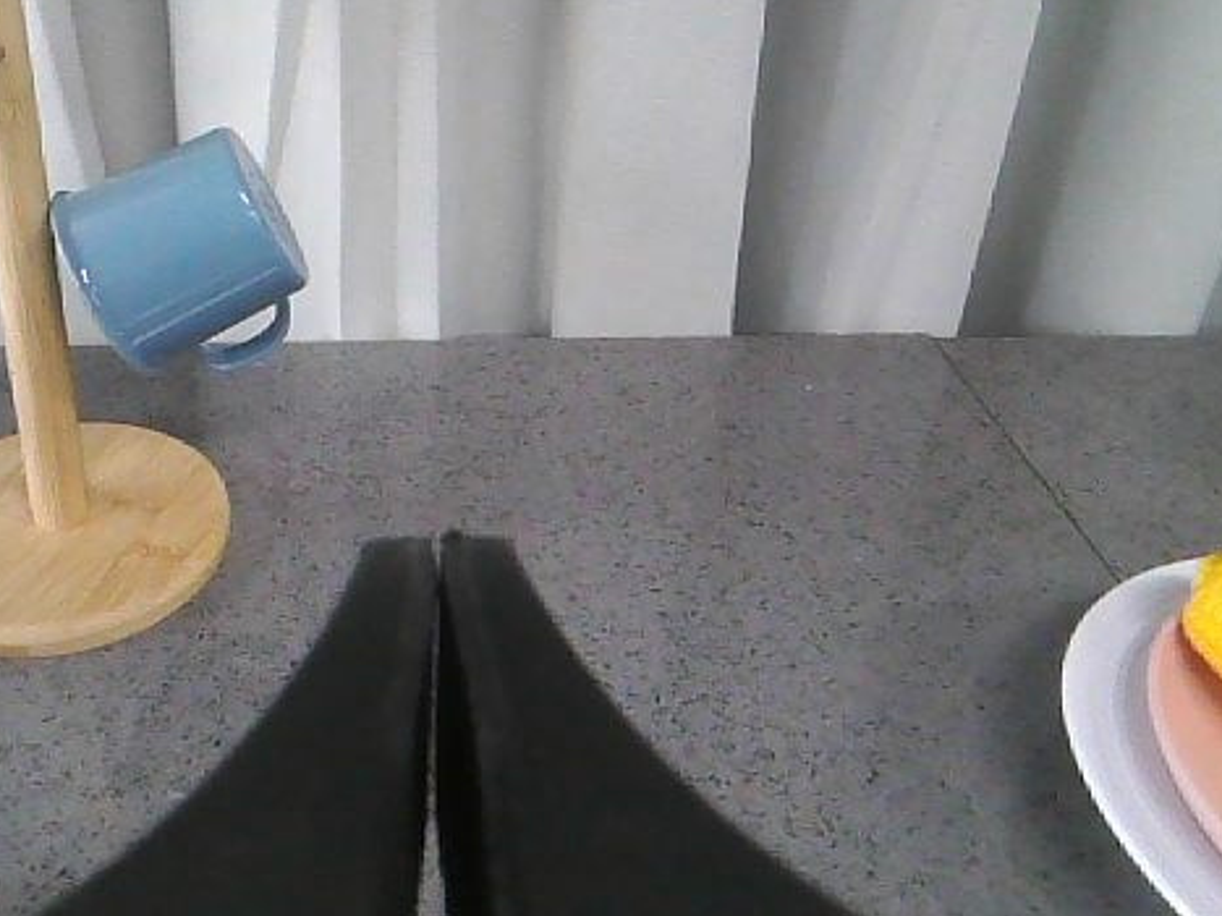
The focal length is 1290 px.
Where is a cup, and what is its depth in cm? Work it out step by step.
Location: (181, 247)
Endpoints: (89, 305), (288, 224)
Size in pixels = sqrt((288 - 89)**2 + (305 - 224)**2) = 215 px
Actual size ~ 7.6 cm
Distance from the camera = focal length * actual size / size in pixels = 1290 * 7.6 / 215 = 45.6 cm
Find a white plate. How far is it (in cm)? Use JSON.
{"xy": [1105, 671], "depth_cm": 42.8}
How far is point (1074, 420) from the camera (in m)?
0.619
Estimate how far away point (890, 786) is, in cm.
42.9
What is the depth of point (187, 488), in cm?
54.1
